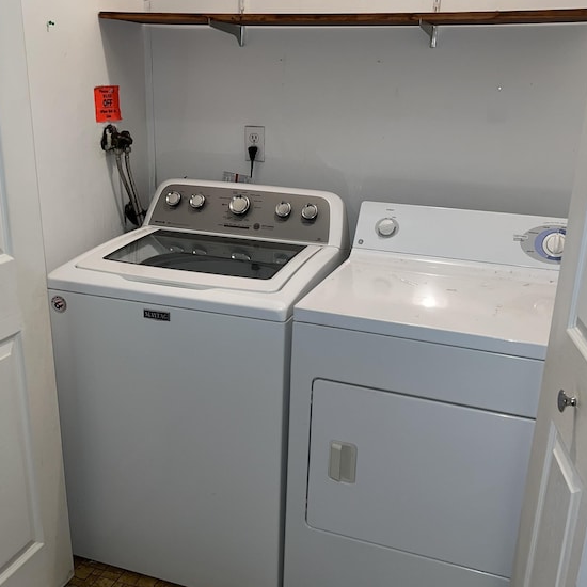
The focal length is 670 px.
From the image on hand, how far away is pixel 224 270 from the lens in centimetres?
191

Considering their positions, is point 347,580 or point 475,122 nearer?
point 347,580

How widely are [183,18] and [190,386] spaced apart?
3.54 feet

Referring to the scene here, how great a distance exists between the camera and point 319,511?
5.70 feet

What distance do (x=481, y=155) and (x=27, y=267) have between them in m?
1.38

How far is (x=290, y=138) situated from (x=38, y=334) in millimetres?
1062

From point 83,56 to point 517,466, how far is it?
162cm

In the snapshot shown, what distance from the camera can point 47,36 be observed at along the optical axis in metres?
1.78

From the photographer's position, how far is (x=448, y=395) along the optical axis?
154 cm

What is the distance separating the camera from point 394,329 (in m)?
1.54

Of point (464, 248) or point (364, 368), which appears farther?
point (464, 248)

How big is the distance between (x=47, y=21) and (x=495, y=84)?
1293 millimetres

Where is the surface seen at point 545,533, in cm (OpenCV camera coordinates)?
(46, 44, 122)

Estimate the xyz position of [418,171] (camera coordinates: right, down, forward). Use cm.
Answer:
(41, -40, 219)

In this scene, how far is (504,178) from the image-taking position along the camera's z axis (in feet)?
6.93

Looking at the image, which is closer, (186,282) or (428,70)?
(186,282)

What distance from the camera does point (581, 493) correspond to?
1.04m

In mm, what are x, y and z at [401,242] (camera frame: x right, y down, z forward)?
(327, -153, 2036)

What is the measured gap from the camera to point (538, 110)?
203 centimetres

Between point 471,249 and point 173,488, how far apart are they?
3.59ft

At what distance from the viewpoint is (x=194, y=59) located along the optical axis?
7.60 feet
